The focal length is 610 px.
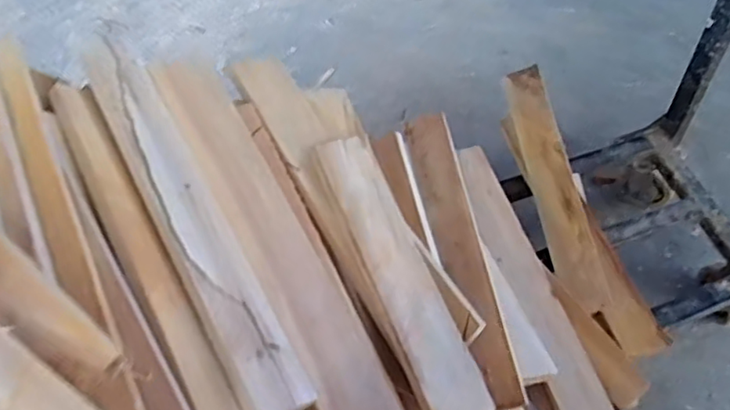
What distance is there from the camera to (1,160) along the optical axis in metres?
0.567

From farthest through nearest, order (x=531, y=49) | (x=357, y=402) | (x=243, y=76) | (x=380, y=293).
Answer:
(x=531, y=49), (x=243, y=76), (x=380, y=293), (x=357, y=402)

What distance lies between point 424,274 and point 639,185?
774mm

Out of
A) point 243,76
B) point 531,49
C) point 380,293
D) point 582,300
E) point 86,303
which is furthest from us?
point 531,49

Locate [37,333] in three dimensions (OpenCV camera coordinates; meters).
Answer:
(-0.209, 0.083, 0.420)

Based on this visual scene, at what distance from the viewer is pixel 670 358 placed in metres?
1.111

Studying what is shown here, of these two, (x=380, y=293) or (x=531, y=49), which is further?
(x=531, y=49)

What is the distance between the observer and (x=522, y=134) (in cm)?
111.5

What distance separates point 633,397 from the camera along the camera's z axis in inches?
33.50

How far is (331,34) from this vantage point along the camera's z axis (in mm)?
1701

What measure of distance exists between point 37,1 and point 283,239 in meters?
1.546

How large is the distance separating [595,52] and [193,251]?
134.0 cm

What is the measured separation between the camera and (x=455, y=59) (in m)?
1.643

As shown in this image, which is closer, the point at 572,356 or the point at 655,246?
the point at 572,356

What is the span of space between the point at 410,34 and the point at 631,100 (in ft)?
2.044

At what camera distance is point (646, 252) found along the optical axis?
4.098ft

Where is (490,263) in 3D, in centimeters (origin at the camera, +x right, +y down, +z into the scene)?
(19.2, 8.7, 90.8)

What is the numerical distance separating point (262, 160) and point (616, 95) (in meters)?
1.121

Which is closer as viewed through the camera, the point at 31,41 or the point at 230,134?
the point at 230,134

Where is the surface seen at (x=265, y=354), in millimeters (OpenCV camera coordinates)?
(-91, 141, 593)

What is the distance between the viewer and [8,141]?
0.584 metres

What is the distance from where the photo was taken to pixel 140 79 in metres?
0.747

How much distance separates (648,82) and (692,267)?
21.65 inches
